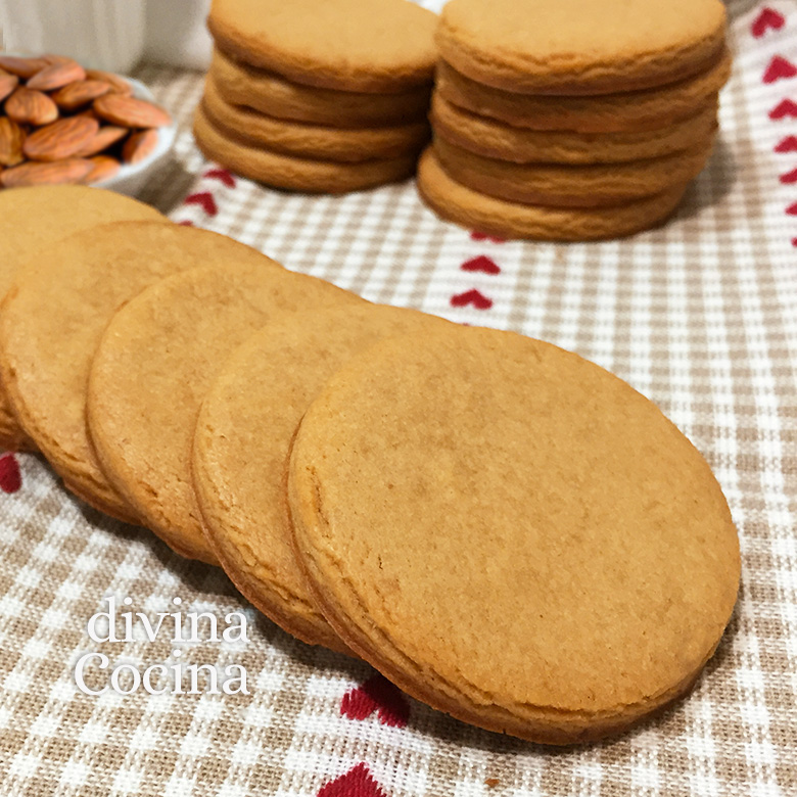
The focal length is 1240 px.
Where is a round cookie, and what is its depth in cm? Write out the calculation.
Pixel: (512, 533)
Edges: (313, 405), (705, 659)
Size in pixels = √((705 − 313)² + (659 − 405)²) = 467 px
True size ≈ 7.4 cm
Depth = focal length × true size / size in pixels = 1240 × 7.4 / 467 = 19.6 cm
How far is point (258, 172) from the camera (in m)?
0.333
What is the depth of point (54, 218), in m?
0.259
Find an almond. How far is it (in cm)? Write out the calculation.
Pixel: (131, 111)
Edges: (94, 104), (171, 120)
Size in pixels = √((171 − 94)² + (120 − 104)²) = 79 px
True size ≈ 2.0 cm
Depth = focal length × true size / size in pixels = 1240 × 2.0 / 79 = 31.4 cm
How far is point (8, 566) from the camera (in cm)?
22.3
